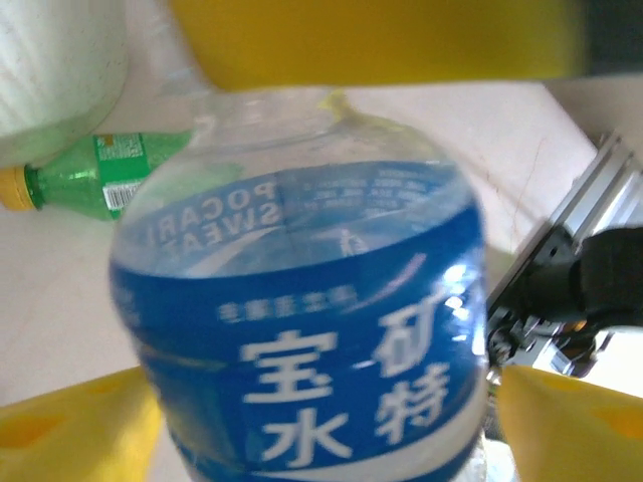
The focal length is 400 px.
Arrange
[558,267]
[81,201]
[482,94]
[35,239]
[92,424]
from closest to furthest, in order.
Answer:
[92,424]
[81,201]
[35,239]
[558,267]
[482,94]

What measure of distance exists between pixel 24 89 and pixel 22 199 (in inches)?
2.88

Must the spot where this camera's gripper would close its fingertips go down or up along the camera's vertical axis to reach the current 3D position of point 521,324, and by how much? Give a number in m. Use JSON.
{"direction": "down", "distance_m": 0.054}

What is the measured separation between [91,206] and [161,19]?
0.685ft

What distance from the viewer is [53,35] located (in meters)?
0.210

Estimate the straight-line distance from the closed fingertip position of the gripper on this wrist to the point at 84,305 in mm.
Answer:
265

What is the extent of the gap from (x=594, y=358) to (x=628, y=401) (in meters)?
0.466

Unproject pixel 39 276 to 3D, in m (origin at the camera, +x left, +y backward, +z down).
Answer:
(0.206, -0.285, 0.026)

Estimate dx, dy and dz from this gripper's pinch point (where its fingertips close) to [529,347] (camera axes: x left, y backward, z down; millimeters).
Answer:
(-218, -320, 79)

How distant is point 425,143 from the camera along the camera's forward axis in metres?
0.442

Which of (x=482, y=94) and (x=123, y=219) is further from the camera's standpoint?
(x=482, y=94)

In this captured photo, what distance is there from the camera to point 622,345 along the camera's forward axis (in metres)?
0.478

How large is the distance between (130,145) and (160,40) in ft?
0.493

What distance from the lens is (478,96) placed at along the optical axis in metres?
0.489

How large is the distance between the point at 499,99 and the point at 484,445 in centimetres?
40.3

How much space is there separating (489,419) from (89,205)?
35.7 cm

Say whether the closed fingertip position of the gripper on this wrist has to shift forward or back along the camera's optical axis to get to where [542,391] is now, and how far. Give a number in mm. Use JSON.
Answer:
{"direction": "back", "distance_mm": 19}

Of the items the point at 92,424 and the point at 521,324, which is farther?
the point at 521,324

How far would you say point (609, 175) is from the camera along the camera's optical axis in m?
0.541

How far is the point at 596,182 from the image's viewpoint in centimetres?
52.7

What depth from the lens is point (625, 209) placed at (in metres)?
0.536

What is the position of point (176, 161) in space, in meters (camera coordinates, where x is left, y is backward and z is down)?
(0.108, -0.292, -0.059)

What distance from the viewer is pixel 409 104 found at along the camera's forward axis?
44.7 centimetres

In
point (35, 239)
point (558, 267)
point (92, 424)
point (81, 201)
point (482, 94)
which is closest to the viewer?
point (92, 424)

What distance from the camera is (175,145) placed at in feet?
0.935

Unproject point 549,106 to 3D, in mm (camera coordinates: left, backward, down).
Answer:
(-309, -533, -182)
